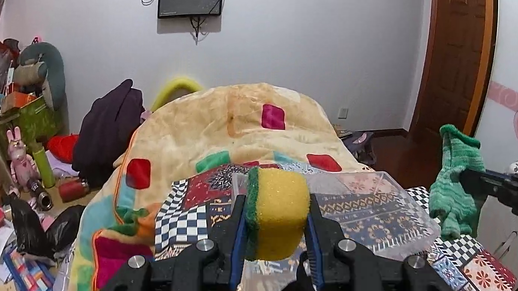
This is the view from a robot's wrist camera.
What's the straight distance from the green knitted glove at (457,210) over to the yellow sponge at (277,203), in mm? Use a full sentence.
The distance of the green knitted glove at (457,210) from the yellow sponge at (277,203) is about 152 mm.
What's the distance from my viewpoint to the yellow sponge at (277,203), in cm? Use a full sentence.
From the lens, the yellow sponge at (277,203) is about 10.0 cm away.
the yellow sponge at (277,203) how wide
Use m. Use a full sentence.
The physical width of the yellow sponge at (277,203) comes out to 0.027 m.
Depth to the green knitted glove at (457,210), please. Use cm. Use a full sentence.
The depth of the green knitted glove at (457,210) is 13.9 cm.
